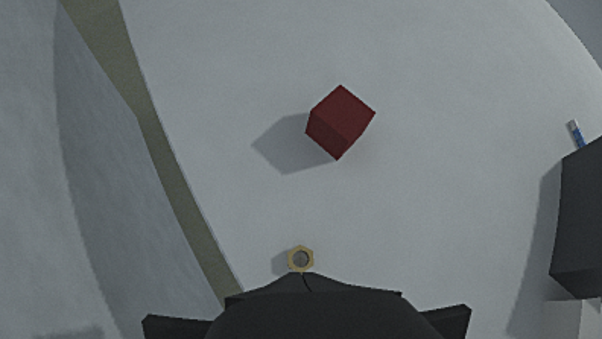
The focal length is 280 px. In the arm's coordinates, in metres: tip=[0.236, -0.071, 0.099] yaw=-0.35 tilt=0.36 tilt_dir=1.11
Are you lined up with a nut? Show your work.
Nut: pixel (309, 259)
Where the gripper would land: (291, 277)
Error right in the picture ≈ 0.011 m
Error up in the picture ≈ 0.011 m
Picture right, in the arm's axes = (cos(yaw), sin(yaw)) = (cos(-0.35), sin(-0.35)) = (0.939, -0.343)
Picture up, in the arm's axes = (-sin(yaw), cos(yaw)) = (0.343, 0.939)
Move = error right × picture right + error up × picture up = 0.011 × (0.939, -0.343) + 0.011 × (0.343, 0.939) = (0.014, 0.007) m
Goal = tip + move = (0.236, -0.071) + (0.014, 0.007) = (0.250, -0.064) m
Distance to move = √(0.014² + 0.007²) = 0.016 m
Lined up (within 0.02 m)? 0.016 < 0.02, so yes
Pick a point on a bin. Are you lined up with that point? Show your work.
Bin: pixel (589, 225)
Where the gripper would land: (291, 277)
Error right in the picture ≈ 0.281 m
Error up in the picture ≈ 0.010 m
Picture right, in the arm's axes = (cos(yaw), sin(yaw)) = (cos(-0.35), sin(-0.35)) = (0.939, -0.343)
Picture up, in the arm's axes = (-sin(yaw), cos(yaw)) = (0.343, 0.939)
Move = error right × picture right + error up × picture up = 0.281 × (0.939, -0.343) + 0.010 × (0.343, 0.939) = (0.267, -0.087) m
Goal = tip + move = (0.236, -0.071) + (0.267, -0.087) = (0.503, -0.158) m
Distance to move = √(0.267² + (-0.087)²) = 0.281 m
Lined up (within 0.02 m)? 0.281 ≥ 0.02, so no
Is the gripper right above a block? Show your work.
Block: pixel (338, 122)
Where the gripper would land: (291, 277)
Error right in the picture ≈ 0.029 m
Error up in the picture ≈ 0.096 m
Picture right, in the arm's axes = (cos(yaw), sin(yaw)) = (cos(-0.35), sin(-0.35)) = (0.939, -0.343)
Picture up, in the arm's axes = (-sin(yaw), cos(yaw)) = (0.343, 0.939)
Move = error right × picture right + error up × picture up = 0.029 × (0.939, -0.343) + 0.096 × (0.343, 0.939) = (0.060, 0.080) m
Goal = tip + move = (0.236, -0.071) + (0.060, 0.080) = (0.296, 0.009) m
Distance to move = √(0.060² + 0.080²) = 0.100 m
Lined up (within 0.02 m)? 0.100 ≥ 0.02, so no
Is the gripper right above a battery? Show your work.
Battery: pixel (576, 133)
Where the gripper would land: (291, 277)
Error right in the picture ≈ 0.397 m
Error up in the picture ≈ 0.137 m
Picture right, in the arm's axes = (cos(yaw), sin(yaw)) = (cos(-0.35), sin(-0.35)) = (0.939, -0.343)
Picture up, in the arm's axes = (-sin(yaw), cos(yaw)) = (0.343, 0.939)
Move = error right × picture right + error up × picture up = 0.397 × (0.939, -0.343) + 0.137 × (0.343, 0.939) = (0.420, -0.008) m
Goal = tip + move = (0.236, -0.071) + (0.420, -0.008) = (0.656, -0.079) m
Distance to move = √(0.420² + (-0.008)²) = 0.420 m
Lined up (within 0.02 m)? 0.420 ≥ 0.02, so no
